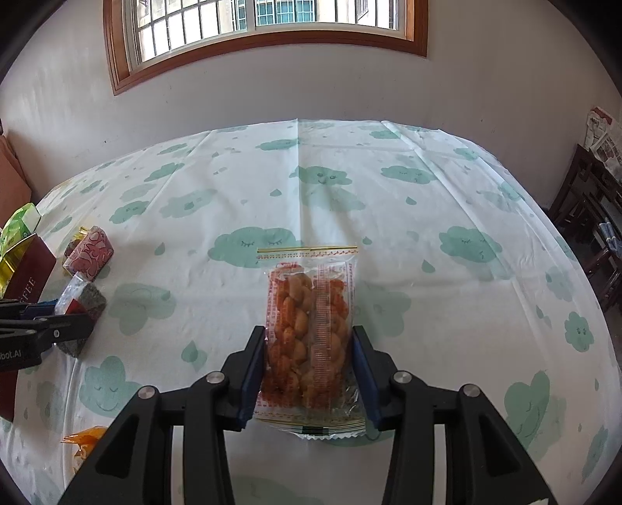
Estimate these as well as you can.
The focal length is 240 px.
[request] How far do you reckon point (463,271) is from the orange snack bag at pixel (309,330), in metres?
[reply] About 0.131 m.
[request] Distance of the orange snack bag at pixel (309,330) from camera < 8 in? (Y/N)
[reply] Y.
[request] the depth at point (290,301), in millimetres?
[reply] About 114 mm.
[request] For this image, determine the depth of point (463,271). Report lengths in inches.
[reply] About 6.1 in.
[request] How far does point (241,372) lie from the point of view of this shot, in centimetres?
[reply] About 7.9 cm.
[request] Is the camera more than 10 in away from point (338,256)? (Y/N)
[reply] N.
